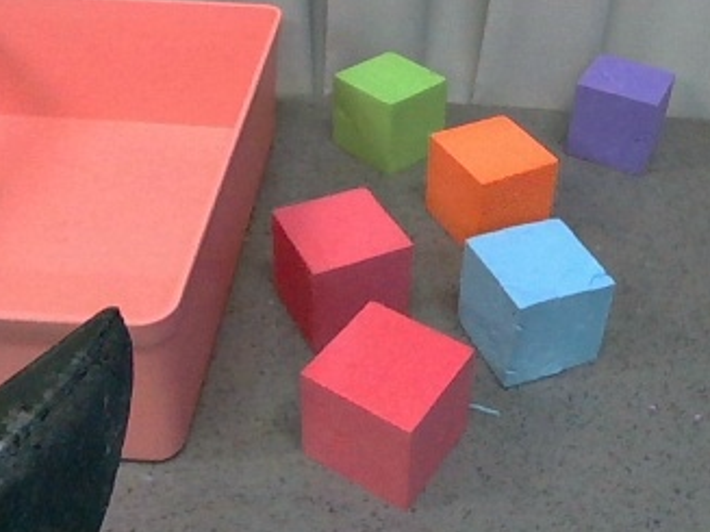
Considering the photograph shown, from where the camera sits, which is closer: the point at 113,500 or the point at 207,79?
the point at 113,500

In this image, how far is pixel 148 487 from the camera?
1.383 ft

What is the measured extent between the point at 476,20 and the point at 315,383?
40.7 centimetres

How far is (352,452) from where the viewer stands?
41.0 cm

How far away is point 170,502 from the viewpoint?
41.5 cm

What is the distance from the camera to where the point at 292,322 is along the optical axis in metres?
0.51

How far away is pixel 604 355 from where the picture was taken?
49.3 cm

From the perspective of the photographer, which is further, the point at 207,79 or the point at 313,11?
the point at 313,11

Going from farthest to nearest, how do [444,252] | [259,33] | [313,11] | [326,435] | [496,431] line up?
[313,11], [259,33], [444,252], [496,431], [326,435]

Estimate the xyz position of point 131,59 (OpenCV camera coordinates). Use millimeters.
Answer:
(-166, -154, 644)

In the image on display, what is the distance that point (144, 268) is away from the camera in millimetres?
544

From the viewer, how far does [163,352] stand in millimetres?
378

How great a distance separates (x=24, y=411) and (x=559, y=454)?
0.39m

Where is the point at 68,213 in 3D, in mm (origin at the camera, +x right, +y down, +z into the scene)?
(-189, -36, 585)

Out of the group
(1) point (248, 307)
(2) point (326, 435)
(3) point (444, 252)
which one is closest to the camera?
(2) point (326, 435)

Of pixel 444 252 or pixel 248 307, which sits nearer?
pixel 248 307

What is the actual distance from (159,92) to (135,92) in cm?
1.8

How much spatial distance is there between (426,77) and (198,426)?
1.023ft

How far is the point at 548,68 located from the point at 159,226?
1.112ft

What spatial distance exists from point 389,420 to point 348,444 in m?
0.04

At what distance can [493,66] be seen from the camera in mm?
699

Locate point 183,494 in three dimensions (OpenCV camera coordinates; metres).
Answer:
(-0.079, 0.105, 0.418)

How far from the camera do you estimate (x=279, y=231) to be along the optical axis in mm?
486
